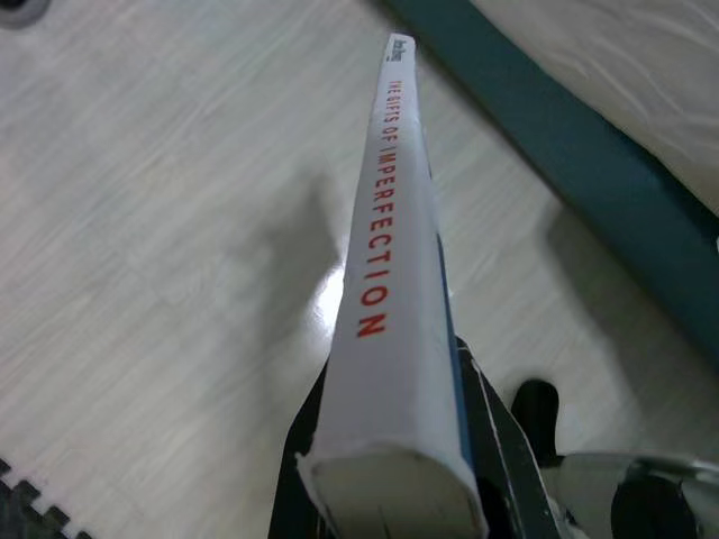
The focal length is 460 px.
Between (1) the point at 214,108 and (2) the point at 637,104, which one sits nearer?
(2) the point at 637,104

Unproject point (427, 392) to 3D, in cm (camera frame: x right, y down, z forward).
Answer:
(0.9, 1.7, 6.5)

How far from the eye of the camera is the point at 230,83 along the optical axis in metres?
0.663

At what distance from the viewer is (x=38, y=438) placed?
0.605 m

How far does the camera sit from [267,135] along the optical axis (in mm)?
667

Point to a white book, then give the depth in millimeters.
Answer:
[388, 270], 83 millimeters

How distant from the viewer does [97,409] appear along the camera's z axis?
0.615 metres

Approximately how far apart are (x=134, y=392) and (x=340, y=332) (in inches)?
25.50

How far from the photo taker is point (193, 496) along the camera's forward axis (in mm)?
626

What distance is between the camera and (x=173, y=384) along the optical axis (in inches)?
24.77

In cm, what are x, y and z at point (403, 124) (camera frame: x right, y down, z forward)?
(1.3, -4.7, 14.5)

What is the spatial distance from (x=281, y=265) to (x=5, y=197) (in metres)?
0.383

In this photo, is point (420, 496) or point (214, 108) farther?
point (214, 108)

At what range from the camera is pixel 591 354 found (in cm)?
69.8

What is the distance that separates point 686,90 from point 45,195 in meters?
0.757

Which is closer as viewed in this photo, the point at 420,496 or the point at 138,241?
the point at 420,496

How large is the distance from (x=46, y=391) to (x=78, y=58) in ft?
1.525

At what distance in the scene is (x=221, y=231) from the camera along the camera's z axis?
2.127 ft
